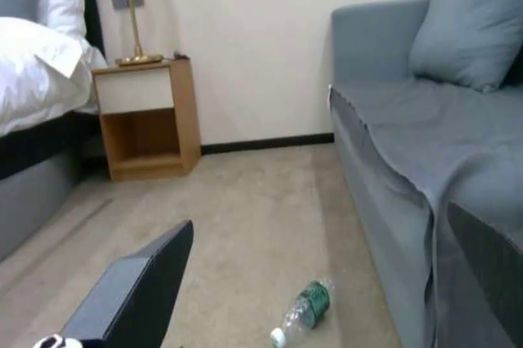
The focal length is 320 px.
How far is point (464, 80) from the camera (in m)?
1.134
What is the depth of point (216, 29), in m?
1.819
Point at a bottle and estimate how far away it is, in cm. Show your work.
Position in the image: (303, 311)
Edge pixels: (293, 306), (314, 327)
Size in pixels = √((314 - 293)² + (327 - 306)²) = 30 px
Real size ≈ 6.1 cm
Depth = focal length × real size / size in pixels = 320 × 6.1 / 30 = 65.1 cm
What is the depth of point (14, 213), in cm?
114.7
